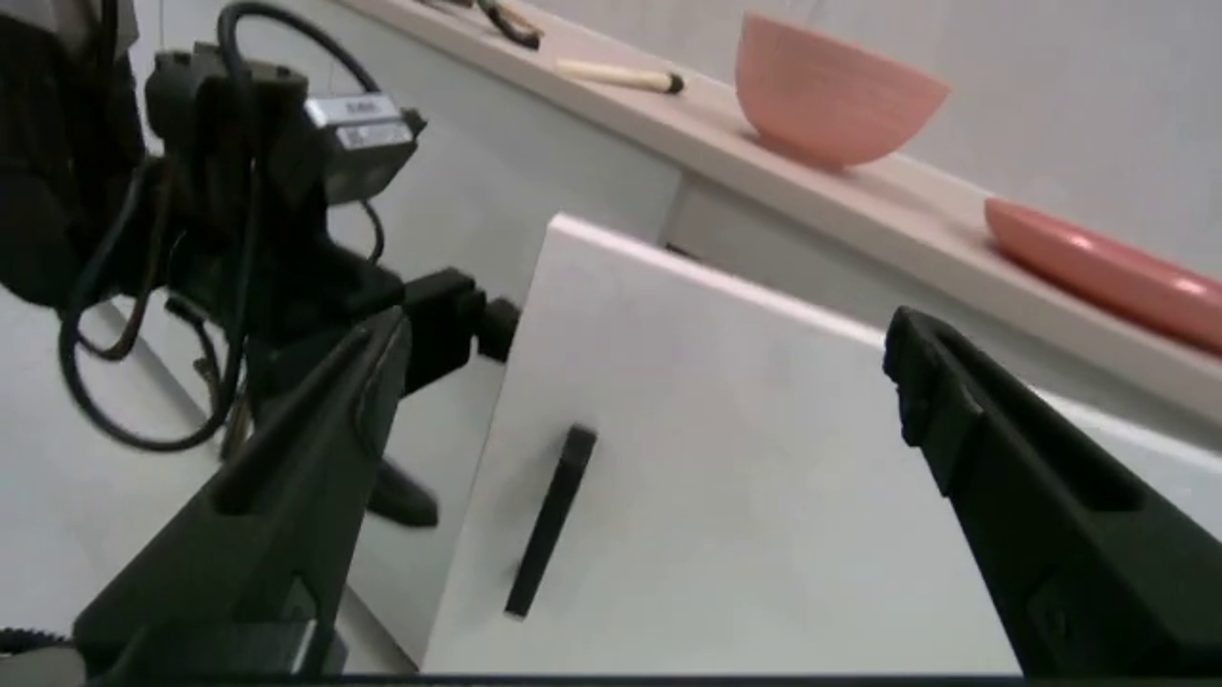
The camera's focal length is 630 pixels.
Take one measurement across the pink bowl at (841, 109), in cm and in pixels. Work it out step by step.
Physical span ≈ 12.3 cm
Endpoints: (735, 70), (913, 136)
Apparent span = √((913 - 735)² + (136 - 70)²) = 190 px
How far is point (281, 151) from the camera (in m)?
0.227
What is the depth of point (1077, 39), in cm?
69.1
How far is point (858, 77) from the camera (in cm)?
36.1
